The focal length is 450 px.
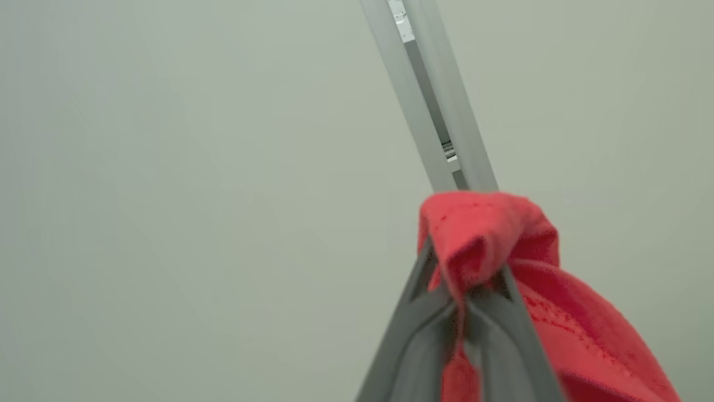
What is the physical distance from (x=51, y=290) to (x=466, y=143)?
447 mm

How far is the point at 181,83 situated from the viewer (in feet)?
1.53

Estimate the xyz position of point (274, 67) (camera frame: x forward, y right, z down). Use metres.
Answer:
(0.471, -0.080, -0.134)

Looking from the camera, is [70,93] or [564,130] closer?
[70,93]

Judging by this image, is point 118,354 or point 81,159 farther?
point 118,354

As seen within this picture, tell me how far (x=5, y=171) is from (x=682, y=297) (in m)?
0.83

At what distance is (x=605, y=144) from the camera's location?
1.693 feet

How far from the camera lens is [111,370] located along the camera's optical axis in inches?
20.07

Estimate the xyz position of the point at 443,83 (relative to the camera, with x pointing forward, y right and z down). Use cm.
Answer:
(48.4, 9.6, -13.1)

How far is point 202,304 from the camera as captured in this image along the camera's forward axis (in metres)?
0.51

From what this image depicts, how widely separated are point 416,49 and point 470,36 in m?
0.06

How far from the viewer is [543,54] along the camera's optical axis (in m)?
0.49

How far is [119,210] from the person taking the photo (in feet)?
1.58

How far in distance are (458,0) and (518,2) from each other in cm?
7.2

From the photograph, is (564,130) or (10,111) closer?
(10,111)

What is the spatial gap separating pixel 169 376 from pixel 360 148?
0.33 meters

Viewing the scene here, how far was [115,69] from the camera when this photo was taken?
45.9 centimetres

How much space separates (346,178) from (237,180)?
11.1 cm

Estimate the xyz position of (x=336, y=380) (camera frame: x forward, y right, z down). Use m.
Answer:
(0.544, -0.024, 0.217)

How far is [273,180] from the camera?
491 millimetres

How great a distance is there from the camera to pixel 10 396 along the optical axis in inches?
19.56
